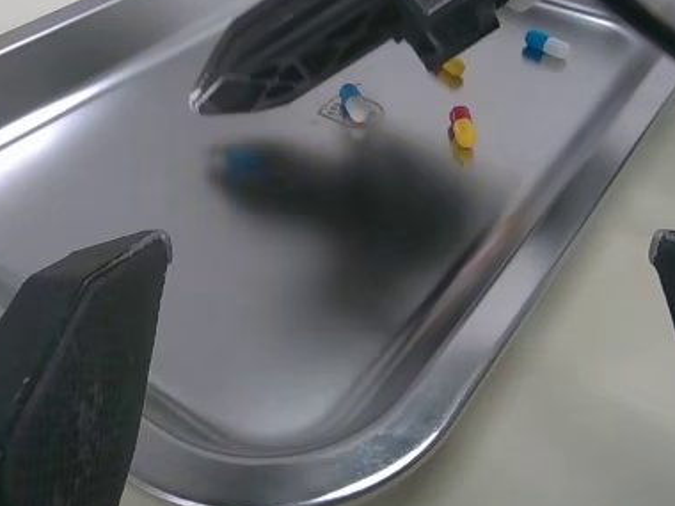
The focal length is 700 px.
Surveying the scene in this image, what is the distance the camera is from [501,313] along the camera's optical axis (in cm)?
16.0

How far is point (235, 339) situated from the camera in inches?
7.30

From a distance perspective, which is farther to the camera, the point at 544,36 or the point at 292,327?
the point at 544,36

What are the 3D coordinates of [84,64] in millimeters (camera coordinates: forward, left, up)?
(264, 97, 72)

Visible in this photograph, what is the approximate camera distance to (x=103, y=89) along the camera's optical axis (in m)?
0.268

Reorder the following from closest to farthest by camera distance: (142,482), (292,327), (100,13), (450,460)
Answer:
(142,482) → (450,460) → (292,327) → (100,13)

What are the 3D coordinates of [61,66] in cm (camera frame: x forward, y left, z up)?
(25.8, 10.3, 7.0)

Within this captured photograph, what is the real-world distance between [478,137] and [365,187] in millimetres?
50

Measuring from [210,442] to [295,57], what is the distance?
0.113 m

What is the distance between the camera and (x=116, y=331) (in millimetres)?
82

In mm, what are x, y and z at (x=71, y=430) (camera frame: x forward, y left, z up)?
(70, 26, -17)

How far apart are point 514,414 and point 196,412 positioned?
7.6cm

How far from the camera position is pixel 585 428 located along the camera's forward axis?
0.551 feet

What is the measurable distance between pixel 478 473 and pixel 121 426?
10.0 centimetres

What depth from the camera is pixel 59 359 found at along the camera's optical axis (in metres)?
0.068

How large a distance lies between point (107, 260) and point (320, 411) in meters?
0.096

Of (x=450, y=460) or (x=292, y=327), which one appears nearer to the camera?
(x=450, y=460)

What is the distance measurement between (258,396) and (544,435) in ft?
0.224

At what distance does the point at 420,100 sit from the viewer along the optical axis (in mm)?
265

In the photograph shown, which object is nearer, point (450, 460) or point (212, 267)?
point (450, 460)

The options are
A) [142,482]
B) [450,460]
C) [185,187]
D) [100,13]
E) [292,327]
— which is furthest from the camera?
[100,13]

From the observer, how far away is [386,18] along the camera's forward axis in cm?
20.2

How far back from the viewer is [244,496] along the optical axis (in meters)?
0.128
